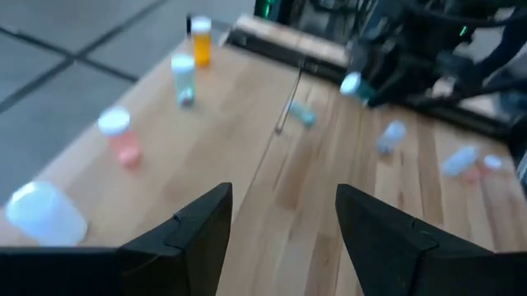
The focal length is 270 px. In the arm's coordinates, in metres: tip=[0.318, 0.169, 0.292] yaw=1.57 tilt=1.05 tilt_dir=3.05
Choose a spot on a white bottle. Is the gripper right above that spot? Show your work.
White bottle: at (43, 213)
Spot straight below the gripper: below the image
Gap right in the image: about -0.154 m
Gap up in the image: about 0.029 m
Image right, in the arm's axes = (cos(yaw), sin(yaw)) = (cos(1.57), sin(1.57)) = (0.001, 1.000)
Image up, in the arm's axes = (-sin(yaw), cos(yaw)) = (-1.000, 0.001)
Move = gap right * image right + gap up * image up = -0.154 * (0.001, 1.000) + 0.029 * (-1.000, 0.001) = (-0.029, -0.154) m
Target = tip + move = (0.318, 0.169) + (-0.029, -0.154) = (0.289, 0.015) m
Distance to move = sqrt((-0.029)^2 + (-0.154)^2) = 0.157 m
Lined up (within 0.02 m)? 0.157 >= 0.02, so no
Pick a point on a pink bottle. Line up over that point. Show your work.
Pink bottle: at (114, 122)
Spot straight below the gripper: below the image
Gap right in the image: about -0.133 m
Gap up in the image: about 0.116 m
Image right, in the arm's axes = (cos(yaw), sin(yaw)) = (cos(1.57), sin(1.57)) = (0.001, 1.000)
Image up, in the arm's axes = (-sin(yaw), cos(yaw)) = (-1.000, 0.001)
Move = gap right * image right + gap up * image up = -0.133 * (0.001, 1.000) + 0.116 * (-1.000, 0.001) = (-0.116, -0.133) m
Target = tip + move = (0.318, 0.169) + (-0.116, -0.133) = (0.202, 0.036) m
Distance to move = sqrt((-0.116)^2 + (-0.133)^2) = 0.176 m
Lined up already (within 0.02 m)? 0.176 >= 0.02, so no
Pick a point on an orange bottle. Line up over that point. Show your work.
Orange bottle: at (202, 24)
Spot straight below the gripper: below the image
Gap right in the image: about -0.084 m
Gap up in the image: about 0.306 m
Image right, in the arm's axes = (cos(yaw), sin(yaw)) = (cos(1.57), sin(1.57)) = (0.001, 1.000)
Image up, in the arm's axes = (-sin(yaw), cos(yaw)) = (-1.000, 0.001)
Move = gap right * image right + gap up * image up = -0.084 * (0.001, 1.000) + 0.306 * (-1.000, 0.001) = (-0.306, -0.084) m
Target = tip + move = (0.318, 0.169) + (-0.306, -0.084) = (0.012, 0.085) m
Distance to move = sqrt((-0.306)^2 + (-0.084)^2) = 0.317 m
Lined up already (within 0.02 m)? 0.317 >= 0.02, so no
